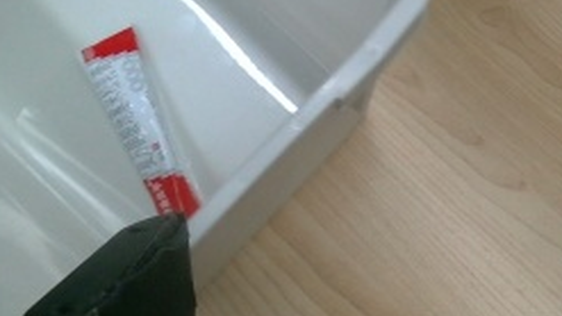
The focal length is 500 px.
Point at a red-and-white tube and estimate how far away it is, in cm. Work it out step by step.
Position in the image: (112, 57)
Edge pixels: (120, 136), (162, 120)
Size in the image = sqrt((162 - 120)**2 + (136 - 120)**2) = 45 px
True size ~ 2.4 cm
Distance = focal length * true size / size in the image = 500 * 2.4 / 45 = 26.7 cm
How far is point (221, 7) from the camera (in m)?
0.271
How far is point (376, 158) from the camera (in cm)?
26.7
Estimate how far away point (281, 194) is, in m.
0.243
